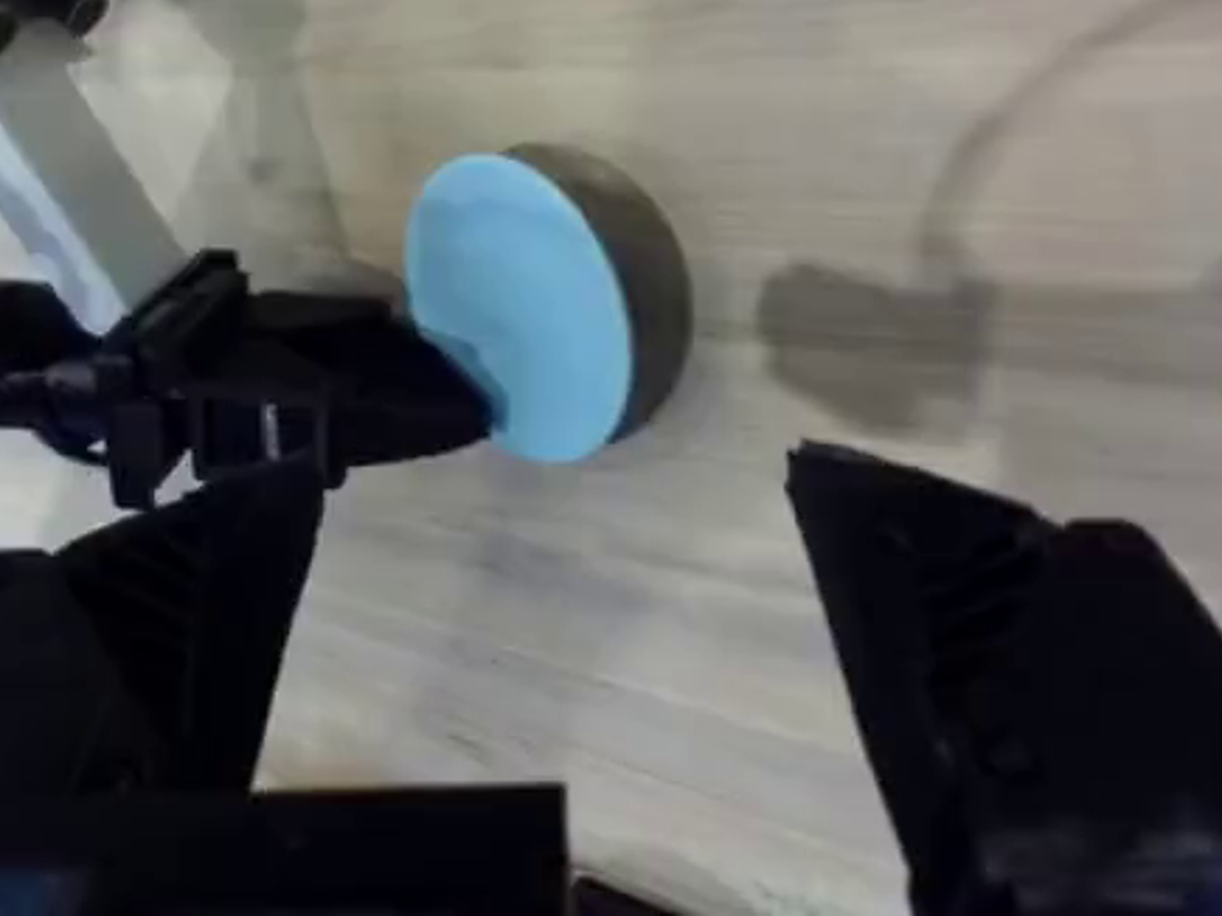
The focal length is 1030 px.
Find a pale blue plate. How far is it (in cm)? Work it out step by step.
Location: (515, 288)
Opposite edges: (435, 172), (611, 436)
Size in the image = sqrt((611 - 435)**2 + (436 - 172)**2) = 317 px
True size ~ 11.3 cm
Distance = focal length * true size / size in the image = 1030 * 11.3 / 317 = 36.7 cm
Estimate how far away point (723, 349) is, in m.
0.352
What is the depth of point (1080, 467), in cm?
30.2
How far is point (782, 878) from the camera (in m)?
0.392
